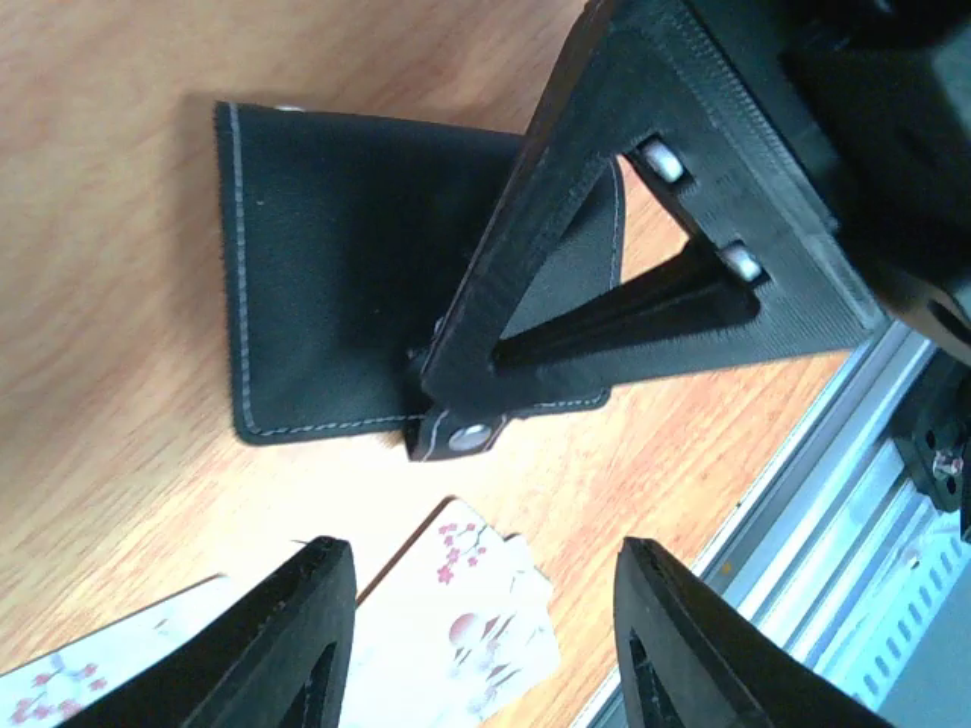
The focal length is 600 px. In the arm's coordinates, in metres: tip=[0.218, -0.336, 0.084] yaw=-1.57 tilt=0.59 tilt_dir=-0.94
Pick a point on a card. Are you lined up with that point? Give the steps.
Card: pixel (55, 686)
Spot straight below the gripper: (355, 453)
Offset right in the image ≈ -0.072 m
Offset up in the image ≈ -0.048 m
Image right, in the arm's axes = (cos(yaw), sin(yaw)) = (cos(-1.57), sin(-1.57)) = (0.001, -1.000)
Image up, in the arm's axes = (-sin(yaw), cos(yaw)) = (1.000, 0.001)
Move = offset right * image right + offset up * image up = -0.072 * (0.001, -1.000) + (-0.048) * (1.000, 0.001) = (-0.048, 0.072) m
New position = tip + move = (0.218, -0.336) + (-0.048, 0.072) = (0.170, -0.264) m
Length of the move = sqrt((-0.048)^2 + 0.072^2) = 0.087 m
Lined up (within 0.02 m)? 0.087 >= 0.02, so no
